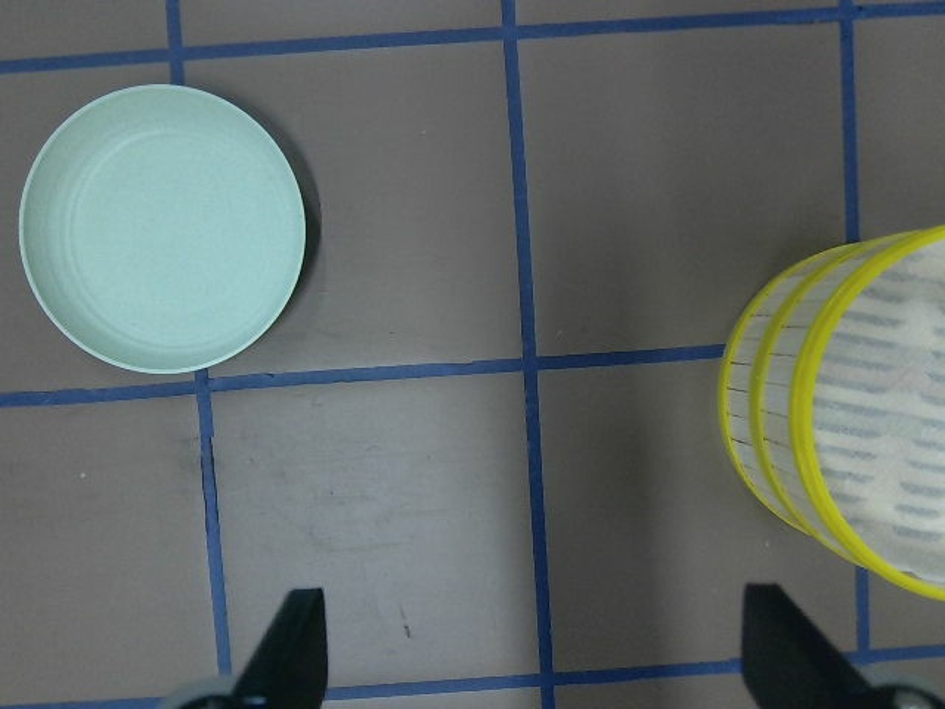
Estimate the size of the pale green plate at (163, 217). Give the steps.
True span ~ 19.9 cm
Edge pixels: (161, 86), (161, 372)
Span in the image = 372 - 86 = 286 px
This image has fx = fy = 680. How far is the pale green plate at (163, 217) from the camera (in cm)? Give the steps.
Distance from the camera = focal length * true span / span in the image = 680 * 19.9 / 286 = 47.3 cm
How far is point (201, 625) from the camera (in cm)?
51.3
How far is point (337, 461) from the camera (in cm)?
50.8
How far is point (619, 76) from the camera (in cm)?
49.6
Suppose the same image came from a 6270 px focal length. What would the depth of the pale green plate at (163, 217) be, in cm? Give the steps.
Distance from the camera = focal length * true span / span in the image = 6270 * 19.9 / 286 = 436.3 cm
